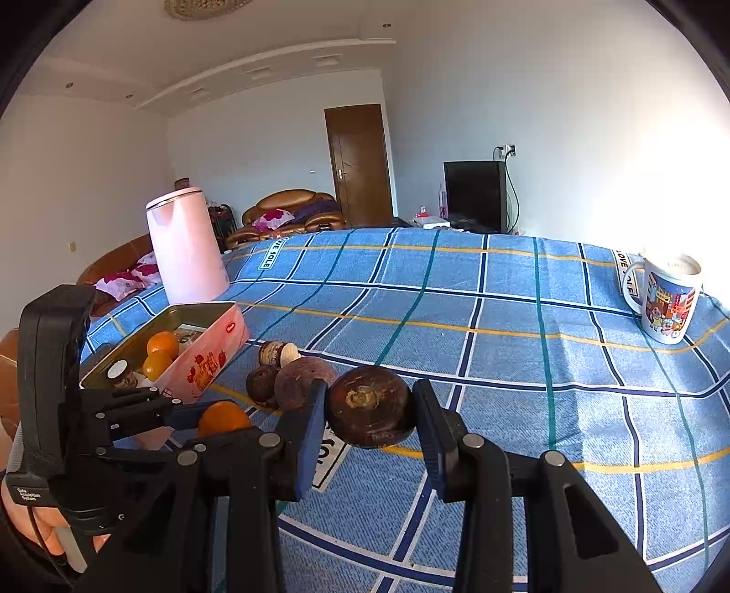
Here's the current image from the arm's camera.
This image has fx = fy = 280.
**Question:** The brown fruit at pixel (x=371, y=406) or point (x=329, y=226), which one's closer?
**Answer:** brown fruit at pixel (x=371, y=406)

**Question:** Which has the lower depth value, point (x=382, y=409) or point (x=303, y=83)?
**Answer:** point (x=382, y=409)

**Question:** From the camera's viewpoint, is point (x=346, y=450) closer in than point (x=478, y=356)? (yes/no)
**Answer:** Yes

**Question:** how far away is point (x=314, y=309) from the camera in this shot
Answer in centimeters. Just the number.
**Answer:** 37.1

